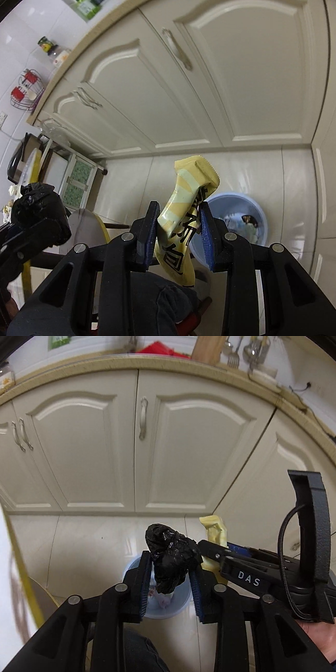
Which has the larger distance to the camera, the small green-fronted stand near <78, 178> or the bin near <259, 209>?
The small green-fronted stand.
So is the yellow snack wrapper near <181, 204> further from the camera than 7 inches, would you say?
No.
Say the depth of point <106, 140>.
Approximately 38.1 inches.
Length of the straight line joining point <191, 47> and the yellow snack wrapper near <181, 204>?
Approximately 15.7 inches.
